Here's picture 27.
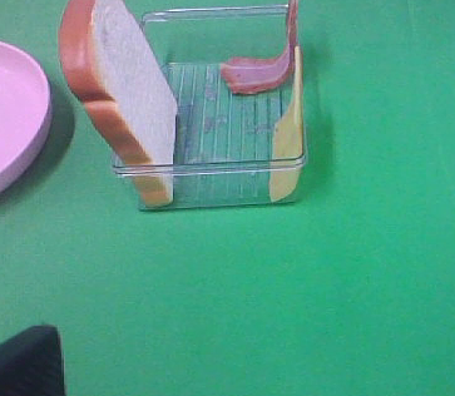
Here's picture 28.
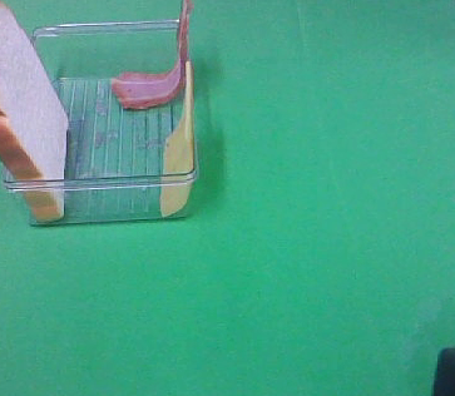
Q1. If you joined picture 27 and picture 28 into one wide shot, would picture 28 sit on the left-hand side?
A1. no

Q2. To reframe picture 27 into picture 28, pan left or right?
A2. right

